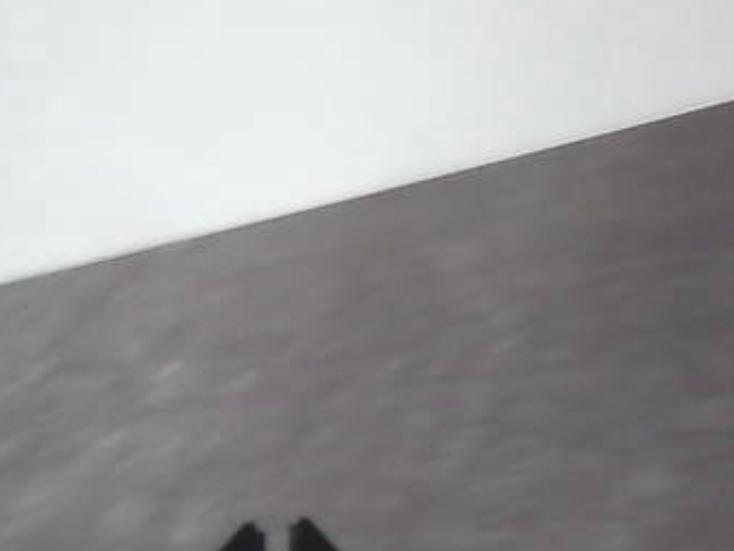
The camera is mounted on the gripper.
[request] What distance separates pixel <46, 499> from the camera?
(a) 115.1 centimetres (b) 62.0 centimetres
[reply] (b)
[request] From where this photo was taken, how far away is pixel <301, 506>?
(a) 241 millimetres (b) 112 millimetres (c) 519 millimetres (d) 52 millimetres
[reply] (c)
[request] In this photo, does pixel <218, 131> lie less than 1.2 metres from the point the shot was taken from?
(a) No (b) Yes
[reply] (b)
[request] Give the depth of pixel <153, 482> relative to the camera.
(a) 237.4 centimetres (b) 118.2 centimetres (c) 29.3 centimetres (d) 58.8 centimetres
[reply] (d)
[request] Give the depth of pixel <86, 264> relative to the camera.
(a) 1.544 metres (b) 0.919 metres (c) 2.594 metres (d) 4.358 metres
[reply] (b)
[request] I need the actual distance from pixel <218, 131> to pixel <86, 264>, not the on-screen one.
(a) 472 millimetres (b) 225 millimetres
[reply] (b)
